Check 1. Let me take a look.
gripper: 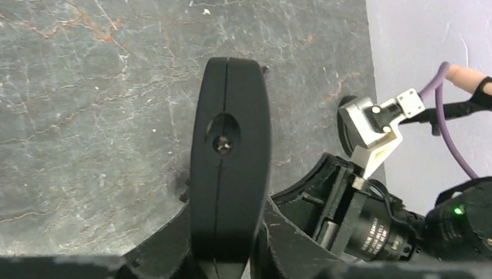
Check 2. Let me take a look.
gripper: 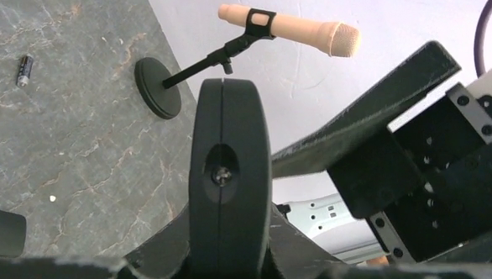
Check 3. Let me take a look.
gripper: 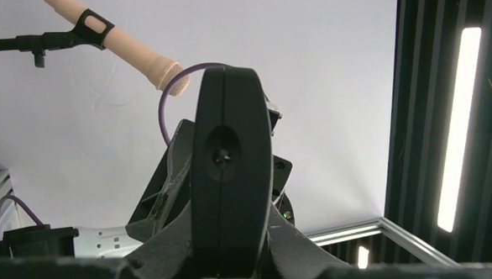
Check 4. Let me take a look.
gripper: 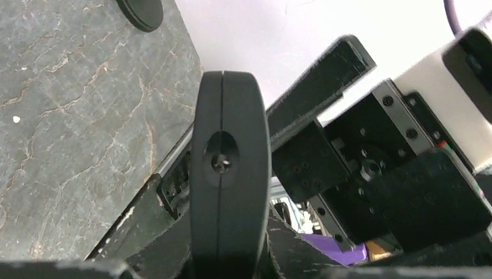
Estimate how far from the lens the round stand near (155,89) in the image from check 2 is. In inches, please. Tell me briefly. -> Roughly 24.1 in.
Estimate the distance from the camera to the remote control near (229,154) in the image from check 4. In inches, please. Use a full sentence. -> The camera is 3.0 in from the remote control near (229,154) in the image from check 4.
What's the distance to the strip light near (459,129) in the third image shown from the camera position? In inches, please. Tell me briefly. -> Close to 83.6 in.
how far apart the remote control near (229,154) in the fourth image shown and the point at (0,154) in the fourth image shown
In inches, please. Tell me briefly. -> Roughly 12.1 in.
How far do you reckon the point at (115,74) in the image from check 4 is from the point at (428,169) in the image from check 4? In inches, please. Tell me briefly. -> It comes to 16.3 in.
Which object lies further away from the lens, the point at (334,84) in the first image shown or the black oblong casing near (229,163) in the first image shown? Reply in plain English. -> The point at (334,84) in the first image shown, I'd say.
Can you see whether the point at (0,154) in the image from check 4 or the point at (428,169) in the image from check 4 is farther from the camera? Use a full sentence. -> The point at (0,154) in the image from check 4 sits farther back.
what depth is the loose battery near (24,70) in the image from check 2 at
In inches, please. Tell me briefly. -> I'd say 14.9 in.
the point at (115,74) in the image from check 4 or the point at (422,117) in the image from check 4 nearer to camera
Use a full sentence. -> The point at (422,117) in the image from check 4 sits closer.
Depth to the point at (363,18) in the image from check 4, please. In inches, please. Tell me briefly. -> About 28.5 in.
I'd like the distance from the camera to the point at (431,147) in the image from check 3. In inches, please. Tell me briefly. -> Depth: 91.3 in.
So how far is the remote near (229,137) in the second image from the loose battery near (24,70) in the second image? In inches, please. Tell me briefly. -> About 15.4 in, straight-line.
